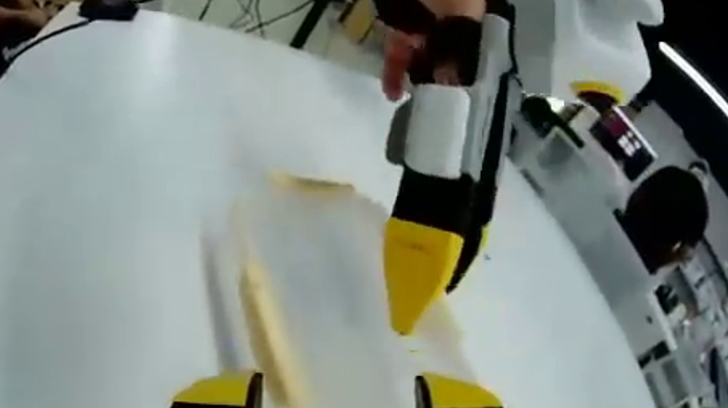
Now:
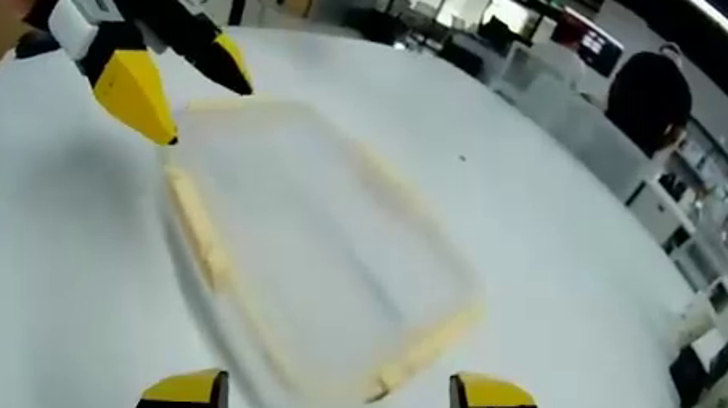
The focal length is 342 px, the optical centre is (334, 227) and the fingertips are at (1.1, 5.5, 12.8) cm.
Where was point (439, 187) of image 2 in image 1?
[465, 288]
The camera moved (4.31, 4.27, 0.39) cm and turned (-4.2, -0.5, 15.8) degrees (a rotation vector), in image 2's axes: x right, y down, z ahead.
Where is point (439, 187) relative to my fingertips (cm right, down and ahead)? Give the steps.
Same point in image 1: (465, 288)
Lens distortion: too large to triangulate
Estimated depth ≈ 33.9 cm
Right of the camera ≈ 10.8 cm
Down from the camera ≈ -4.1 cm
Offset = (right, down, depth) - fingertips = (10.8, -4.1, 33.9) - (1.1, 5.5, 12.8) = (9.7, -9.6, 21.1) cm
Would closing now pinch that exact spot? no
